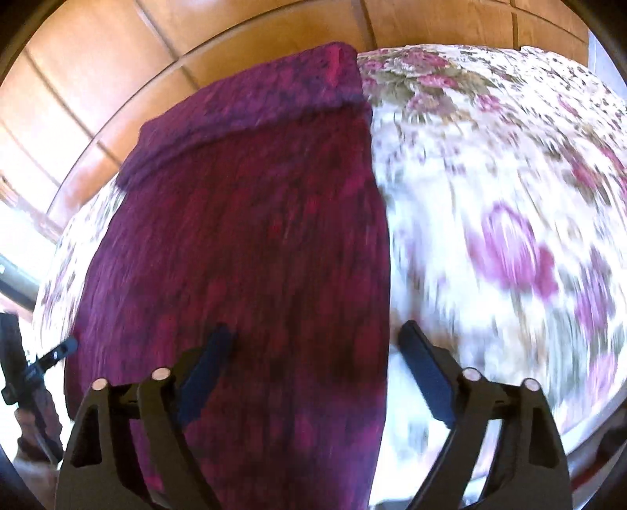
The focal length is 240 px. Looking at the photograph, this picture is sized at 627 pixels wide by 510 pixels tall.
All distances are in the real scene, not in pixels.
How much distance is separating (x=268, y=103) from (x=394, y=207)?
0.184 metres

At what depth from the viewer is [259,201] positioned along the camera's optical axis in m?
0.165

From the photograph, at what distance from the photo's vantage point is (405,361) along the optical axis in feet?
0.330

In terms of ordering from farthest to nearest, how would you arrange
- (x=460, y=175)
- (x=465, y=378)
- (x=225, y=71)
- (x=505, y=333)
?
1. (x=225, y=71)
2. (x=460, y=175)
3. (x=505, y=333)
4. (x=465, y=378)

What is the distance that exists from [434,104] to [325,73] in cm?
12.2

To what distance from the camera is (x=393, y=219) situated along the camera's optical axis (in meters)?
0.140

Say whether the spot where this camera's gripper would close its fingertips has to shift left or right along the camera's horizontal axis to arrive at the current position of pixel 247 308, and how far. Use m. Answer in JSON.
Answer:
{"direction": "left", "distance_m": 0.038}

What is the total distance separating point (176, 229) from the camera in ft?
0.608

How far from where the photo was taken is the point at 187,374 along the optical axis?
2.84 inches

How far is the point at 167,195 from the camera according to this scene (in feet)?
0.739

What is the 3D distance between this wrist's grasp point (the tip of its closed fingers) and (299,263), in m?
0.037

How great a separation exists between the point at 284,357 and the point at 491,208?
151 millimetres

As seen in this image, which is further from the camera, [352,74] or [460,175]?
[352,74]

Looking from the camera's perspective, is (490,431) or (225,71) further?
(225,71)

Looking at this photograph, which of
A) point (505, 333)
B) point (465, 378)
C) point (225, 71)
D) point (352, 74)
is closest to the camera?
point (465, 378)

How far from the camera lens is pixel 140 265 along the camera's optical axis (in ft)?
0.597

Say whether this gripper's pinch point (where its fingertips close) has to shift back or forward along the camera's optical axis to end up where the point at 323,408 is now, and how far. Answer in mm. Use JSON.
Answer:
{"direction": "back", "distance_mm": 37}

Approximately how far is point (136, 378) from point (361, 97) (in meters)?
0.306

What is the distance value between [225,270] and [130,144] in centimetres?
70.0

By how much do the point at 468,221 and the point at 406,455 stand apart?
13.3 centimetres

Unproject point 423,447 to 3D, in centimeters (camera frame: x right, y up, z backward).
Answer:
(5.0, -8.6, -8.0)

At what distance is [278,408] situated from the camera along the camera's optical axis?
9.7cm

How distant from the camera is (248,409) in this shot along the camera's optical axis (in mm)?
99

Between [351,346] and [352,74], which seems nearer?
[351,346]

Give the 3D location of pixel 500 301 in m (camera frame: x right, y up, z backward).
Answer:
(0.097, -0.020, -0.098)

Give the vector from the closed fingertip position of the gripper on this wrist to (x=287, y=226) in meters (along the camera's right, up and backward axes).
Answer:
(-0.018, 0.058, -0.016)

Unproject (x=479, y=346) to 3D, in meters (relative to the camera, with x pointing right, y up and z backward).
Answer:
(0.080, -0.041, -0.093)
